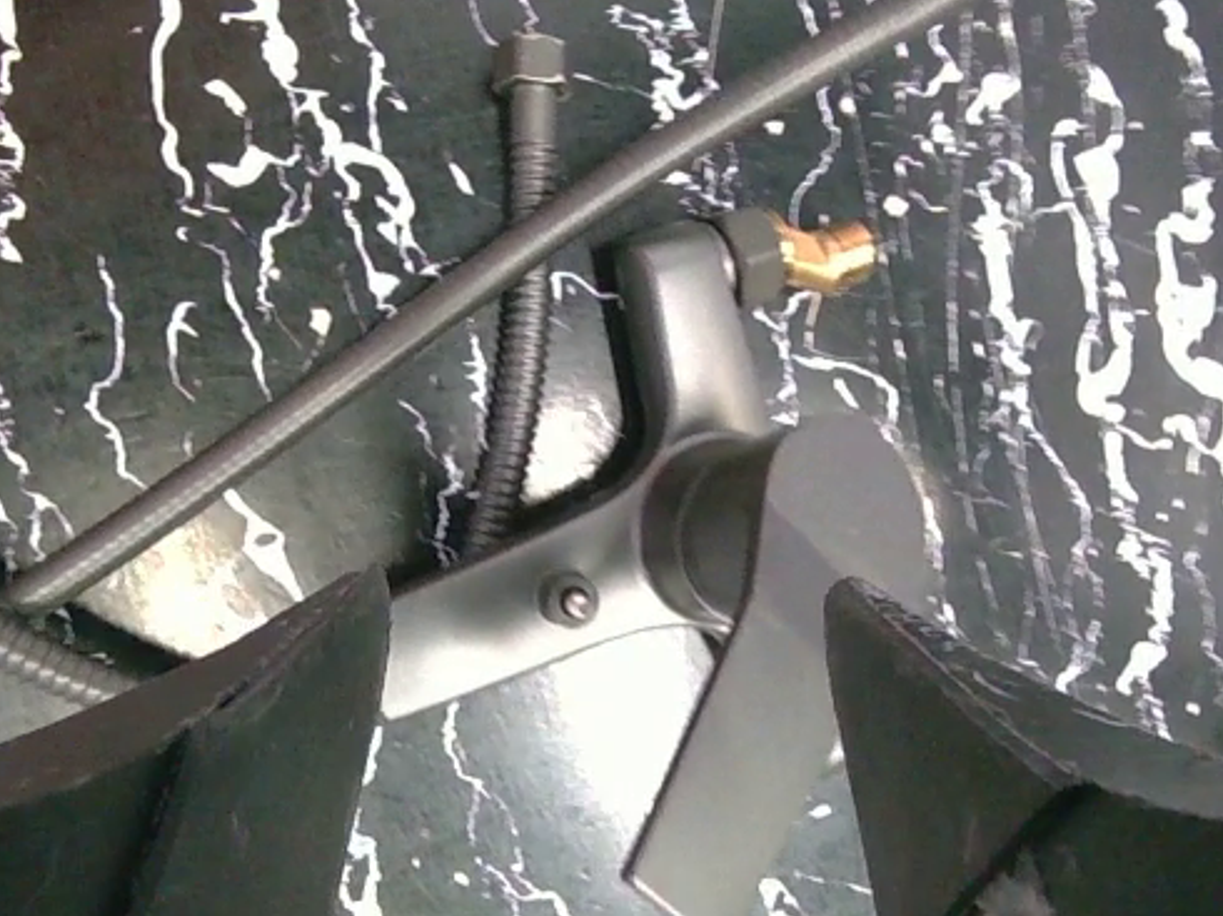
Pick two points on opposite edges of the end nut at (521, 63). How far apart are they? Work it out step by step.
Physical span ≈ 2.1 cm
Edges: (494, 65), (564, 62)
Apparent span = √((564 − 494)² + (65 − 62)²) = 70 px
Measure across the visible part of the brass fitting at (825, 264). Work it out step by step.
Physical span ≈ 2.0 cm
Edges: (823, 293), (828, 228)
Apparent span = √((828 − 823)² + (293 − 228)²) = 65 px
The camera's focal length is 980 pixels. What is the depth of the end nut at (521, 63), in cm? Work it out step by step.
Distance from the camera = focal length × physical span / apparent span = 980 × 2.1 / 70 = 29.4 cm
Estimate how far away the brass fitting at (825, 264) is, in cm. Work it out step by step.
Distance from the camera = focal length × physical span / apparent span = 980 × 2.0 / 65 = 30.2 cm
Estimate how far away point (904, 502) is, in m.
0.238
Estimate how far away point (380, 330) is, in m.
0.276
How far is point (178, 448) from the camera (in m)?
0.277
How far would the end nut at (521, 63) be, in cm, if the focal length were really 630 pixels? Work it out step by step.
Distance from the camera = focal length × physical span / apparent span = 630 × 2.1 / 70 = 18.9 cm
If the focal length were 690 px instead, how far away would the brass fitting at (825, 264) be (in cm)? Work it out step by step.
Distance from the camera = focal length × physical span / apparent span = 690 × 2.0 / 65 = 21.2 cm
